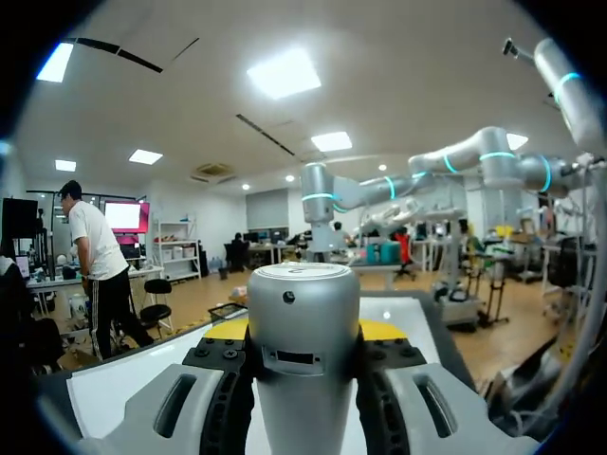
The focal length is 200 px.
Could you work out the distance between the point at [286, 68] and the probe located at [303, 360]?
[A] 13.0 feet
[B] 3.7 feet
[C] 6.9 feet
C

nearer the camera? the probe located at [303, 360] or the point at [287, 158]
[A] the point at [287, 158]
[B] the probe located at [303, 360]
B

does the camera sit more than 7 feet from the point at [470, 228]
[A] No
[B] Yes
B

Estimate the distance between the camera and the point at [169, 113].
[A] 1.4 feet
[B] 5.8 feet
[C] 2.8 feet
[D] 11.9 feet
B

Hey, which is nearer the camera, the point at [442, 154] or the point at [286, 68]?
[A] the point at [442, 154]
[B] the point at [286, 68]
A

how far away is the point at [410, 306] from the point at [169, 113]
[A] 17.7 feet
[B] 31.5 feet
[C] 56.2 feet
[D] 9.9 feet
D

Give the depth of the point at [245, 130] relative to the camera.
[A] 4.2 feet
[B] 8.7 feet
B

